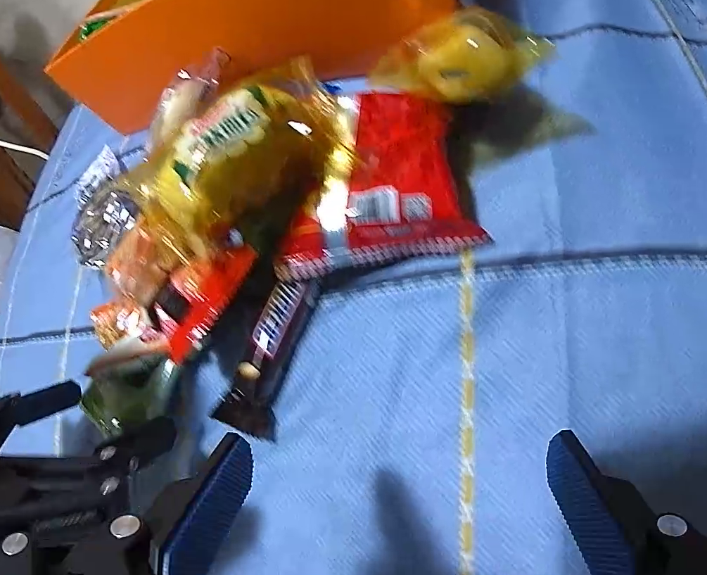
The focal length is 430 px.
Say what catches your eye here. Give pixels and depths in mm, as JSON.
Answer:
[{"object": "orange box", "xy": [287, 4], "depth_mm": 210}]

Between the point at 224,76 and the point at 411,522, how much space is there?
0.28 meters

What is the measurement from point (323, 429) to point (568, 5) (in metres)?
0.31

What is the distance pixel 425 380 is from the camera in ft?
0.58

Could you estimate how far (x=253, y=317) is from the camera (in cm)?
22.1

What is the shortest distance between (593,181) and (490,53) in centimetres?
7.8

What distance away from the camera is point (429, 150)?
0.602 ft

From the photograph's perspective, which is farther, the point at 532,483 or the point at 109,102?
the point at 109,102

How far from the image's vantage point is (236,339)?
0.22 metres

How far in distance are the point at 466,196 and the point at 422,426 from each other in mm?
110

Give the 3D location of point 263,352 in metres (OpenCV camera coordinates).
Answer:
(-0.042, 0.030, 0.198)

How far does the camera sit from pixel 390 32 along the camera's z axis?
0.728 ft

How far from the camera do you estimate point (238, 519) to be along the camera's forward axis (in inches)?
7.30

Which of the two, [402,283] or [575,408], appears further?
[402,283]

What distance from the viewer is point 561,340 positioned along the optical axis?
0.528ft

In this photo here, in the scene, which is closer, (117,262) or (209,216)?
(209,216)

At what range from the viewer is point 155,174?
161 millimetres

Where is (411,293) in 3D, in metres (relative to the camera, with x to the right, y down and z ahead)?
(0.026, 0.002, 0.194)
